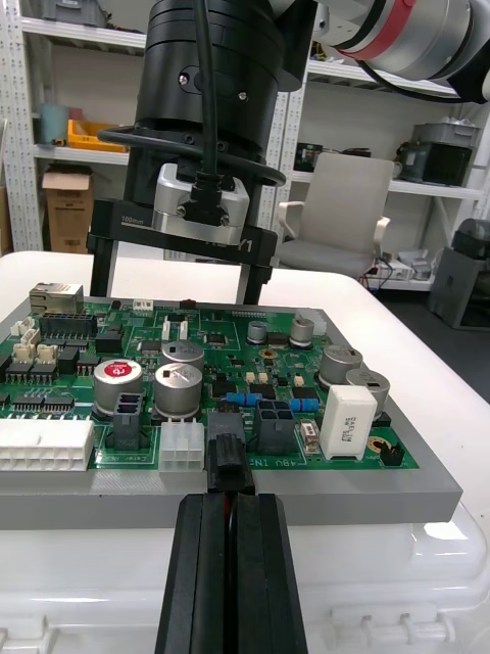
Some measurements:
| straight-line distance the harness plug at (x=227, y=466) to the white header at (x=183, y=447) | 2.1 centimeters |
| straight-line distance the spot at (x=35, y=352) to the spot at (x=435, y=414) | 40.7 centimeters |
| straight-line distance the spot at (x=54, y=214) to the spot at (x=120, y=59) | 97.7 centimeters |
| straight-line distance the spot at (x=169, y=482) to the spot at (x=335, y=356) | 9.2 centimeters |
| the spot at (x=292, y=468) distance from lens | 13.3 centimeters |
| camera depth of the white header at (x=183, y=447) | 12.5 centimeters |
